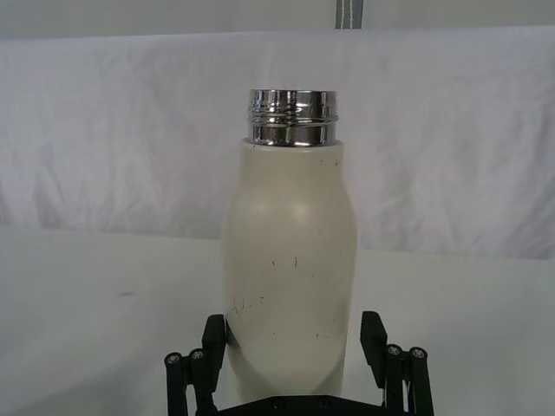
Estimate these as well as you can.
Prompt: I'm wondering how far the thermos located at (290, 260) is from the spot at pixel (163, 354). Round it.
Response: 23 centimeters

Prompt: Estimate depth: the thermos located at (290, 260). Round it.
Response: 14 centimeters

Prompt: How far from the camera would you say the spot at pixel (342, 99) is? Round it.
Response: 50 centimeters

Prompt: From this vantage point, how far off is the spot at pixel (181, 330)? Round it.
Response: 34 centimeters

Prompt: For this image, is the spot at pixel (163, 354) less than 20 centimeters away from the camera? Reply YES or NO.
Response: NO

Prompt: In this picture, how far from the camera is the spot at pixel (114, 267)? Round it.
Response: 46 centimeters

Prompt: Is the spot at pixel (454, 328) more distant from the camera than 15 centimeters? Reply YES or NO.
Response: YES

Prompt: how far between the spot at pixel (342, 99) and the spot at pixel (496, 233)
Round it.
Response: 32 centimeters

